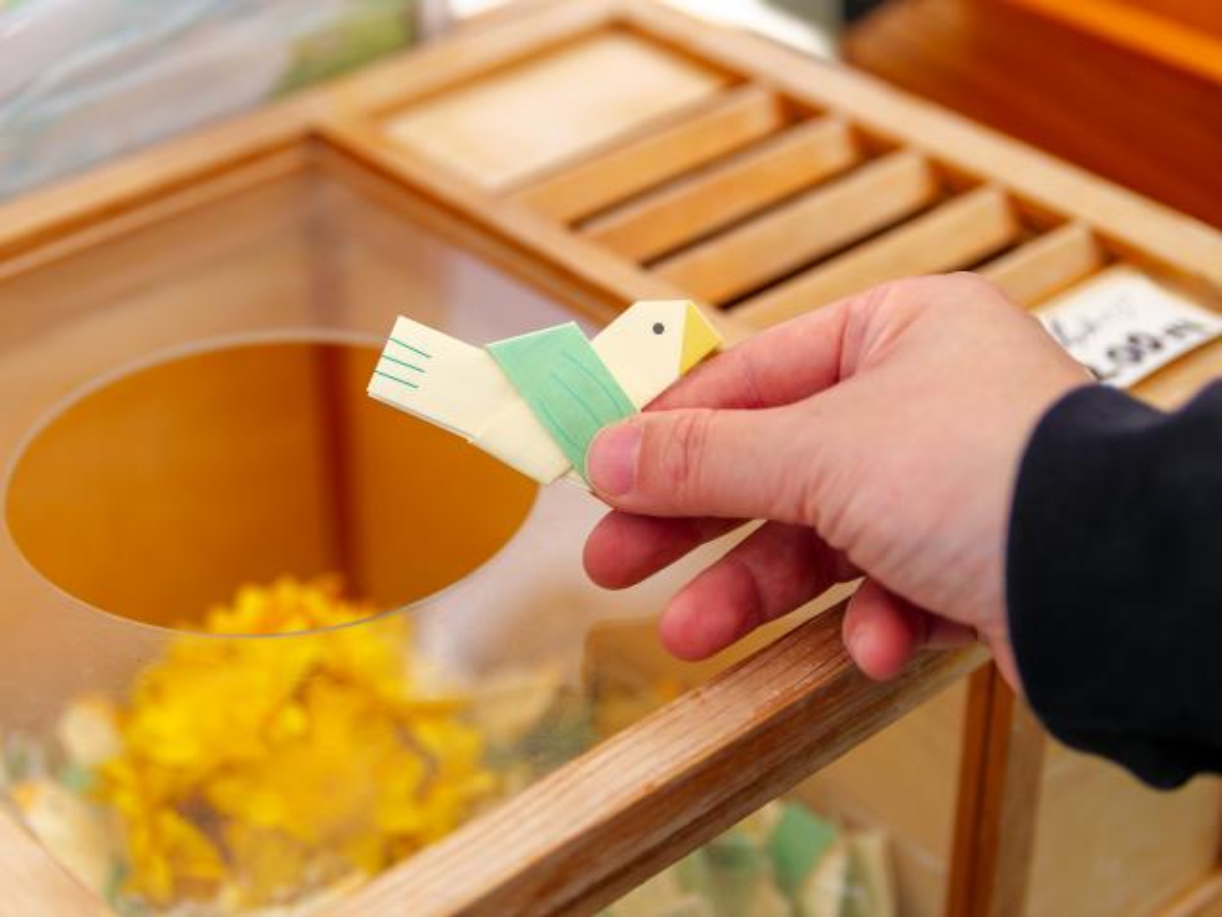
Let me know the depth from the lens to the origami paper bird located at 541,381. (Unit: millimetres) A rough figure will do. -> 673 millimetres
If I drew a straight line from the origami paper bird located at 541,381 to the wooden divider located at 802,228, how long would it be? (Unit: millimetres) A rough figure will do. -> 206 millimetres
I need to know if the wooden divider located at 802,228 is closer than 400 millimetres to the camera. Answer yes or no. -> no
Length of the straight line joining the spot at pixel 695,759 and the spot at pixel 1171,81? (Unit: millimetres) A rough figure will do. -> 415 millimetres
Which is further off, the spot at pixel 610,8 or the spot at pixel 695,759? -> the spot at pixel 610,8
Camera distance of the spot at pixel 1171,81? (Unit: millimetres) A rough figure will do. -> 937 millimetres
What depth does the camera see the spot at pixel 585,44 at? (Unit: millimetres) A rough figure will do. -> 982 millimetres
